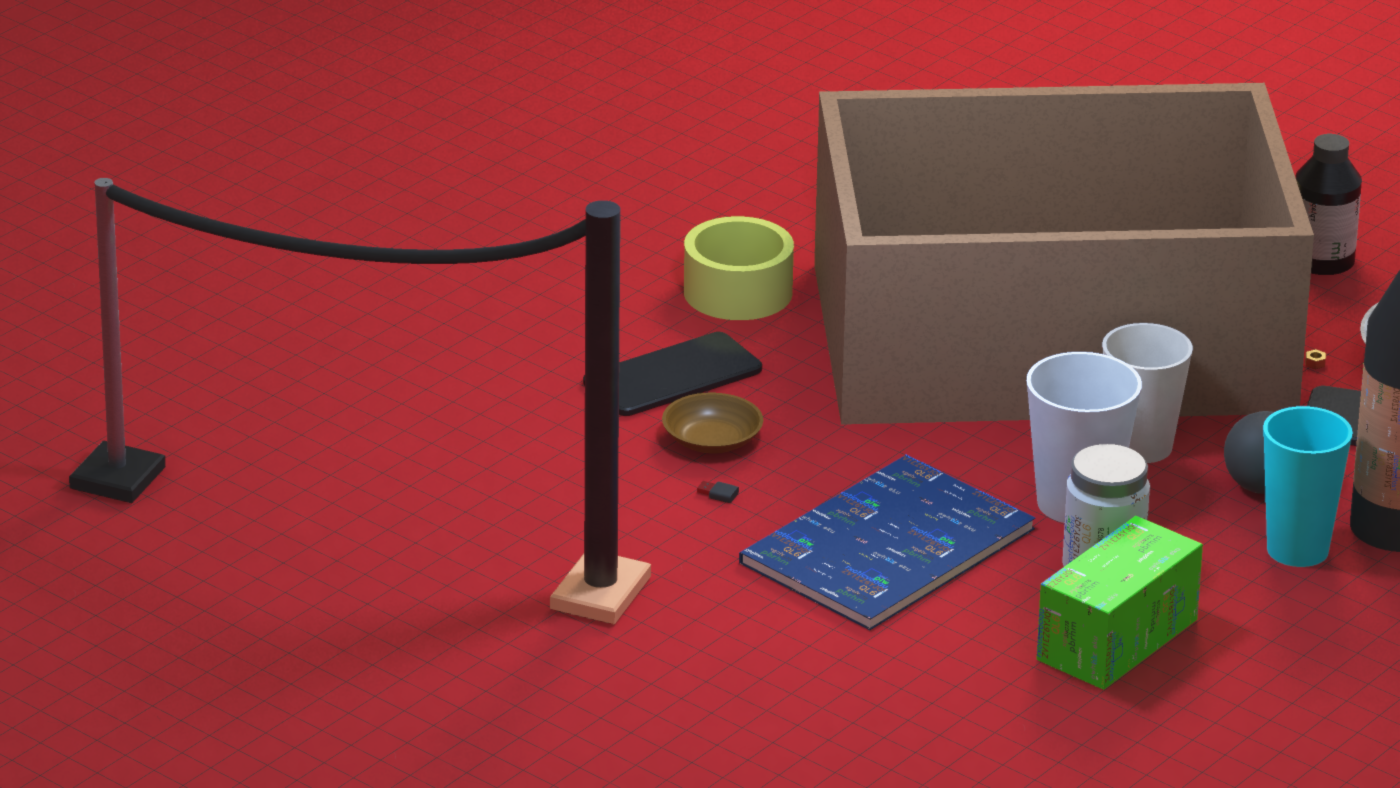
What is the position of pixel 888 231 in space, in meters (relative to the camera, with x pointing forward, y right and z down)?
(4.777, 0.161, -0.139)

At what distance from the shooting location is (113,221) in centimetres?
436.9

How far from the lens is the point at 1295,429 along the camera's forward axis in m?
4.409

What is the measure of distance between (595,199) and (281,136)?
30.2cm

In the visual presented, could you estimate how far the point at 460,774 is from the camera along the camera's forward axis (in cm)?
415.6

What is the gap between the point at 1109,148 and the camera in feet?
15.582

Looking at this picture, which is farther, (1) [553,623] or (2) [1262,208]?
(2) [1262,208]

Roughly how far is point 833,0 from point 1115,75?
292 millimetres

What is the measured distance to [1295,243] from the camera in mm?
4524

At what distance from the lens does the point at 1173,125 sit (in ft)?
15.557

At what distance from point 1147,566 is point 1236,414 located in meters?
0.360

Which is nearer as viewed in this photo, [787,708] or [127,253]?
[787,708]

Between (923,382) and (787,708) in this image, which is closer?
(787,708)

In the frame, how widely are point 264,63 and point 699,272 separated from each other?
590 mm

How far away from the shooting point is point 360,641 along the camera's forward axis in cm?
430.4

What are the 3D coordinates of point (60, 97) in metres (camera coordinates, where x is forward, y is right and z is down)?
(5.044, -0.578, -0.268)

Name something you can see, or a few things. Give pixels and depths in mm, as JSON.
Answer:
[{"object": "cup", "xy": [1159, 381], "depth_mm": 4490}, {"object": "USB stick", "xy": [719, 491], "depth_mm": 4481}]

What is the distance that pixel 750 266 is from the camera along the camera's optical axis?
15.444ft
